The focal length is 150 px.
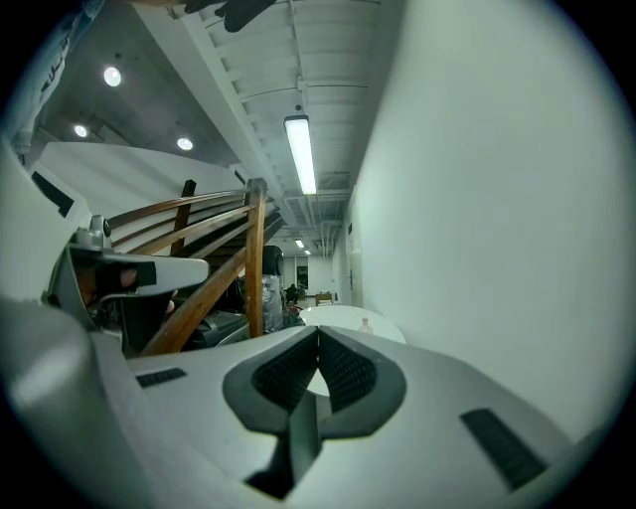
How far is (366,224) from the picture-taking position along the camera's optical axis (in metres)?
1.312

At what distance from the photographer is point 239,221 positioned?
2.522 m

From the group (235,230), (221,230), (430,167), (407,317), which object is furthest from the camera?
(221,230)

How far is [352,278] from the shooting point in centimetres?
215.5

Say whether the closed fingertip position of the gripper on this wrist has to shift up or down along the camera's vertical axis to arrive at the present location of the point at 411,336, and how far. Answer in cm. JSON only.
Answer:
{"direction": "down", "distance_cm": 34.1}

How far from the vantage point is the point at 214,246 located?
90.3 cm

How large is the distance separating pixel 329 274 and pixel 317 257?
659 mm

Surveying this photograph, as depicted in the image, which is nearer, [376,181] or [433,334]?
[433,334]

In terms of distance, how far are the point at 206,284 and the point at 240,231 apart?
54.1 centimetres

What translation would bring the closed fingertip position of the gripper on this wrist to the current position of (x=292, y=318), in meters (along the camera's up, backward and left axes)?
(-1.092, -2.410, 0.468)

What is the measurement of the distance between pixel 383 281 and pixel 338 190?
4.615 feet

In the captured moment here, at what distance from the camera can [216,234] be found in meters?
2.136

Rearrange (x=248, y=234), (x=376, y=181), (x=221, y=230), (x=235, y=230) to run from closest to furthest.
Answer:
(x=376, y=181) → (x=235, y=230) → (x=248, y=234) → (x=221, y=230)

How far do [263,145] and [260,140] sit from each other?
0.070 metres

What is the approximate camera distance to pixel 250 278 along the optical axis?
1.428 m

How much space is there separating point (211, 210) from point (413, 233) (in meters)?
3.030

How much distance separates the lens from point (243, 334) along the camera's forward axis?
3.551 feet

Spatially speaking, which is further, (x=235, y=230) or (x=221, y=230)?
(x=221, y=230)

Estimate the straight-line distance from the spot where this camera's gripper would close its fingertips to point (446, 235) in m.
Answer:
0.524

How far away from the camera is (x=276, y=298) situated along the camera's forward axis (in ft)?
6.671

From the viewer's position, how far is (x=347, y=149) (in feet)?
4.667

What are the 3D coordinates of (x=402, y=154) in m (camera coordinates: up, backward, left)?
(0.473, -0.579, -0.396)

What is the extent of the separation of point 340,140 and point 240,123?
945mm

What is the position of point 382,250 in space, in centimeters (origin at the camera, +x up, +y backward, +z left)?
(2.9, -98.8, -43.2)

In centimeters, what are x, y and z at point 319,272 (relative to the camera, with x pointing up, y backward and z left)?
(-59.0, -468.3, -0.2)

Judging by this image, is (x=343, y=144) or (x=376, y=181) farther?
(x=343, y=144)

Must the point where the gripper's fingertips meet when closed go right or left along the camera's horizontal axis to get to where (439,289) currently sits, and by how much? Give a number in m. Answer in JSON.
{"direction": "right", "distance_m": 0.431}
